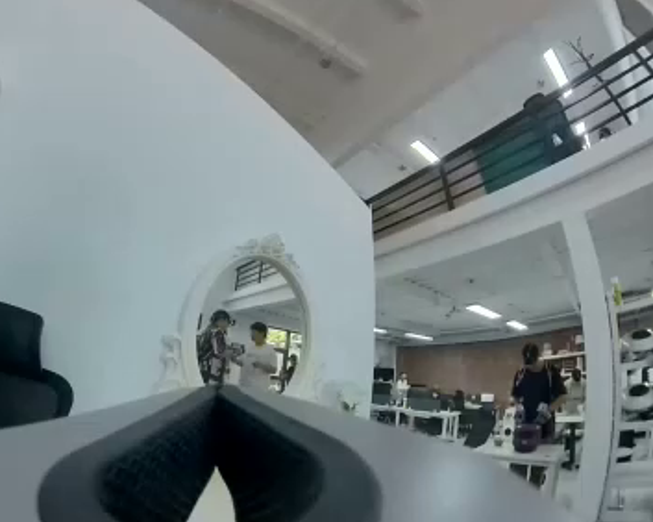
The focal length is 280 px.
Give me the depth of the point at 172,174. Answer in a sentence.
The distance between the lens and the point at 172,174 is 0.851 meters.
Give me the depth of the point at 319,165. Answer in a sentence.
The distance between the lens and the point at 319,165 is 1.357 meters.
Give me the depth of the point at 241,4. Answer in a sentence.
The distance between the lens and the point at 241,4 is 2.503 meters.
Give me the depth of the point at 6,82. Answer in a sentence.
The distance between the lens and the point at 6,82 is 0.459 meters.
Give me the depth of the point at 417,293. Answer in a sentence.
The distance between the lens and the point at 417,293 is 3.368 meters.
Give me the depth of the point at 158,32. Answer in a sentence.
The distance between the lens and the point at 158,32 is 0.939 meters.
